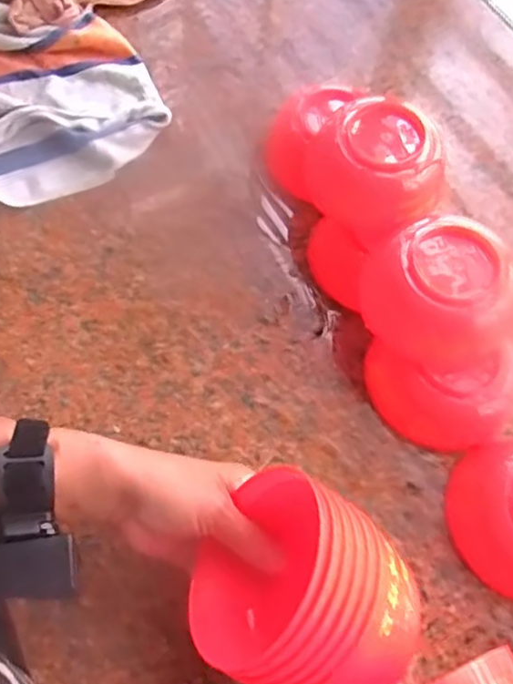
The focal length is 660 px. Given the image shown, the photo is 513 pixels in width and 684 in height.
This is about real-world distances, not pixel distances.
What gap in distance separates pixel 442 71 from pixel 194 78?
0.238 metres

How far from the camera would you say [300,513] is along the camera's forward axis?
412mm

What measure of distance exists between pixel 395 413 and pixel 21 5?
1.662 ft

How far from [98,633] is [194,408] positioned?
0.545ft

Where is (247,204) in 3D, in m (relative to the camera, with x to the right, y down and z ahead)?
(-0.011, -0.120, 0.570)

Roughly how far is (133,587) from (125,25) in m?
0.526

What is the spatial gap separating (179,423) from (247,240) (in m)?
0.165

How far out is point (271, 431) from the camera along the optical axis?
0.502 meters

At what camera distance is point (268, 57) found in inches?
25.45

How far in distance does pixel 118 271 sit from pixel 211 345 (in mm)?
101

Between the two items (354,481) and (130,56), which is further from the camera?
(130,56)

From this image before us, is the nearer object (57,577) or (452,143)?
(57,577)

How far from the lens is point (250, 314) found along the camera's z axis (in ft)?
1.759

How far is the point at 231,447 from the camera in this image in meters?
0.493

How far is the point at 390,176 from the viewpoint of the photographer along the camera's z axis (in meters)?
0.497

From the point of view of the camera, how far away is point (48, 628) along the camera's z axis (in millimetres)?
446

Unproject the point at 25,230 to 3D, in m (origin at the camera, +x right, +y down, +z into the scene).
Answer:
(-0.203, -0.097, 0.549)

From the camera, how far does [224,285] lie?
0.541 metres

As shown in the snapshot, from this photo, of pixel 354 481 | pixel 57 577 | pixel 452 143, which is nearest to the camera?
pixel 57 577

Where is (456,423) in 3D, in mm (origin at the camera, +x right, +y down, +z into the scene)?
(134, 54, 489)

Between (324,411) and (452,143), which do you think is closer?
(324,411)

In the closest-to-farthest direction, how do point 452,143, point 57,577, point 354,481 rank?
point 57,577 < point 354,481 < point 452,143

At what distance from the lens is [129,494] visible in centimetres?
39.4
